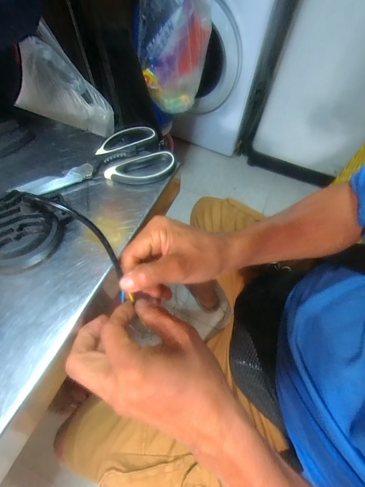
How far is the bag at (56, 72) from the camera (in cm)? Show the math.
Opposite edges: (29, 36), (108, 137)
Real span ≈ 22.1 cm
Span in pixels = sqrt((108 - 29)^2 + (137 - 36)^2) = 128 px
Focal length ≈ 240 px
Depth = focal length * real span / span in pixels = 240 * 22.1 / 128 = 41.4 cm
